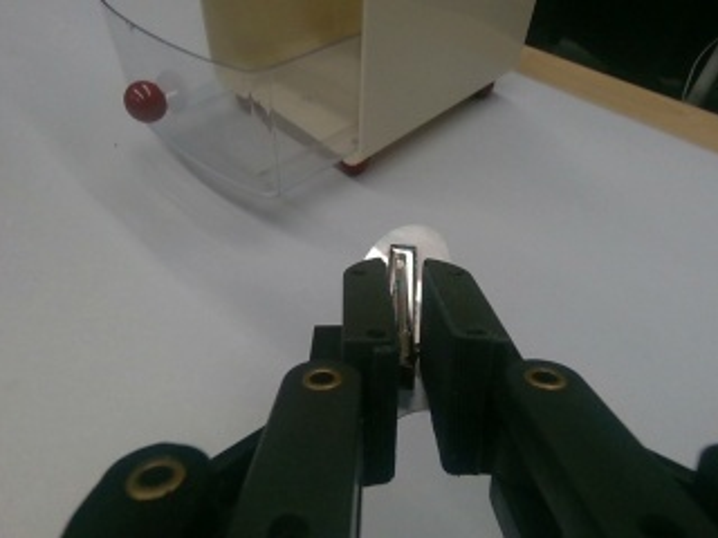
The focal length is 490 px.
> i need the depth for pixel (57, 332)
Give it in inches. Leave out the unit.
7.4
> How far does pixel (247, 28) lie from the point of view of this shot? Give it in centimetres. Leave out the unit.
29.2
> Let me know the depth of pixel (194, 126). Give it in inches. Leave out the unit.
8.2
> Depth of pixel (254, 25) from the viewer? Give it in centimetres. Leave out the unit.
29.5
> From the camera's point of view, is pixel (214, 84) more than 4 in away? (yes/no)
yes
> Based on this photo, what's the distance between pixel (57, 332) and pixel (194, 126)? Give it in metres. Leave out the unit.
0.101
